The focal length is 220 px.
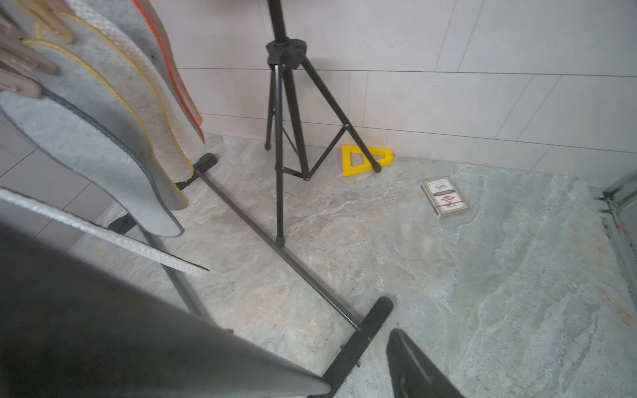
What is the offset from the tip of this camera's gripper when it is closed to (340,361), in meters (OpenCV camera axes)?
(0.049, 0.170, 0.255)

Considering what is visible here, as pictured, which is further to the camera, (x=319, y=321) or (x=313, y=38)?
(x=313, y=38)

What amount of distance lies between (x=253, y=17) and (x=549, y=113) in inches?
23.85

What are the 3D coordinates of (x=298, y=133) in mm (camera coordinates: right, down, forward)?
(-22, -152, 468)

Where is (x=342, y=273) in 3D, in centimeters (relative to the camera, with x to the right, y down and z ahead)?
(6.6, 11.6, 44.2)

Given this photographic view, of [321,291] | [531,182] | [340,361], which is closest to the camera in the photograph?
[340,361]

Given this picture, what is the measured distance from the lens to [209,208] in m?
0.58

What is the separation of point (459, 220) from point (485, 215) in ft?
0.19

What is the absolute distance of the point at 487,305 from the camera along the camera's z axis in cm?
38.3

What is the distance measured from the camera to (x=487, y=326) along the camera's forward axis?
14.43 inches

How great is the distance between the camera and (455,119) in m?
0.49

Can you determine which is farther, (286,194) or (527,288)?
(286,194)

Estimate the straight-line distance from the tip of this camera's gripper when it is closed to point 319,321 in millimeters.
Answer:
333

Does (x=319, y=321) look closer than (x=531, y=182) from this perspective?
Yes

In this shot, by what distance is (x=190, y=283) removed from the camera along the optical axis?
473 mm

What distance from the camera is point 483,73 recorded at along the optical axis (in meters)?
0.41

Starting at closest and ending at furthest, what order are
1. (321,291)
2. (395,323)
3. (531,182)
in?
(395,323) < (321,291) < (531,182)

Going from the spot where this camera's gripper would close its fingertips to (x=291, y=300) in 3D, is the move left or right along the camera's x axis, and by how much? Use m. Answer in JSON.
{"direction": "left", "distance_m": 0.033}

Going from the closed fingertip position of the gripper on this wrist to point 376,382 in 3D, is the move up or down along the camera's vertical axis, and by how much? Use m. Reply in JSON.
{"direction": "down", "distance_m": 0.195}

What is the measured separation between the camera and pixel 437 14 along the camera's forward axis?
371mm

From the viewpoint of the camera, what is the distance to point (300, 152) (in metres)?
0.51

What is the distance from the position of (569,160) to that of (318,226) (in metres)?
0.56

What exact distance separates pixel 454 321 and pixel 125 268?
0.69m

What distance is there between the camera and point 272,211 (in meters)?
0.55

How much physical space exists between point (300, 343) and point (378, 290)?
0.542 ft

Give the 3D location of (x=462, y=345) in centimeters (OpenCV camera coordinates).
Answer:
(24.7, 20.2, 35.7)

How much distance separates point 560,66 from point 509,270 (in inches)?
13.26
